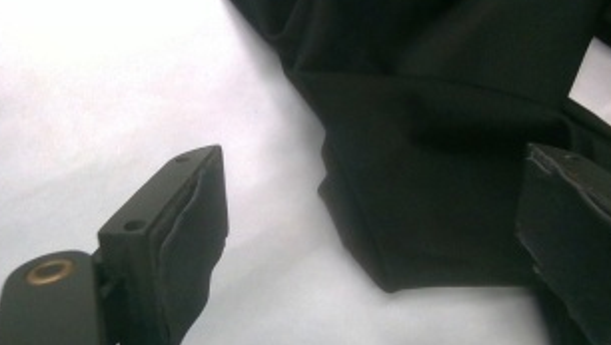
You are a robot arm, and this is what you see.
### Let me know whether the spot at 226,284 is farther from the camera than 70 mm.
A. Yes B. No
A.

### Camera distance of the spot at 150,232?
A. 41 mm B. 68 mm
B.

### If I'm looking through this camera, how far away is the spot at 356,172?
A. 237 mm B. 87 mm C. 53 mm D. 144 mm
D.

